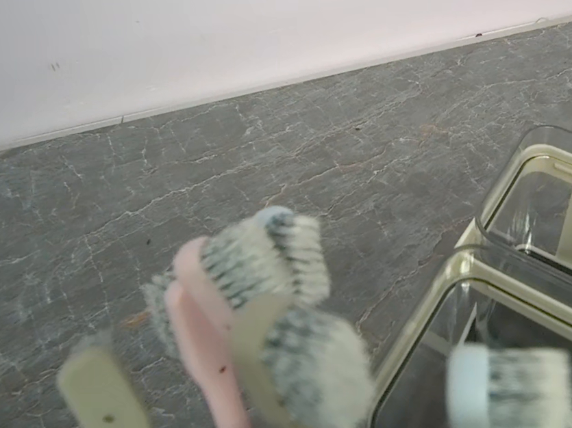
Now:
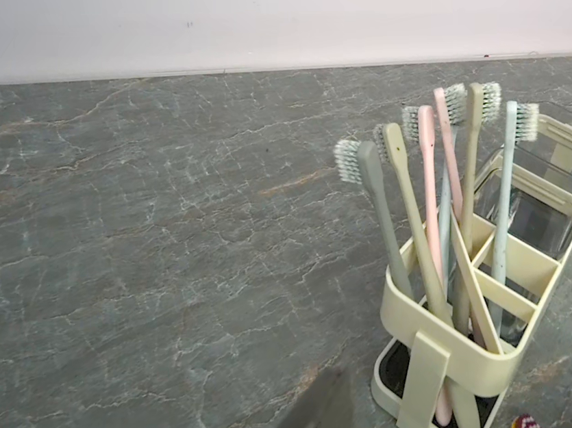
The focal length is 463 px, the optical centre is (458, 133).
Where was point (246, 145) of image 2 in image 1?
[119, 239]
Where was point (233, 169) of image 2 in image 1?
[90, 285]
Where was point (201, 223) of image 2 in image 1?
[17, 401]
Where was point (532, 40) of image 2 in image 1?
[537, 4]
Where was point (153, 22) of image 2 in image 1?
[0, 74]
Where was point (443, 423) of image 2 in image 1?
out of view
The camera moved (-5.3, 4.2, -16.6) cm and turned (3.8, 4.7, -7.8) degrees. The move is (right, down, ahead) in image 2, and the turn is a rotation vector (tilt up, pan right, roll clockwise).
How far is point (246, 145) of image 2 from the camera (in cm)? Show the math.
Match in image 1: (119, 239)
Lens distortion: small, but non-square pixels can throw off triangulation
Estimated depth: about 45.1 cm
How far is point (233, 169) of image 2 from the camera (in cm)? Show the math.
Match in image 1: (90, 285)
Lens distortion: small, but non-square pixels can throw off triangulation
Estimated depth: about 42.4 cm
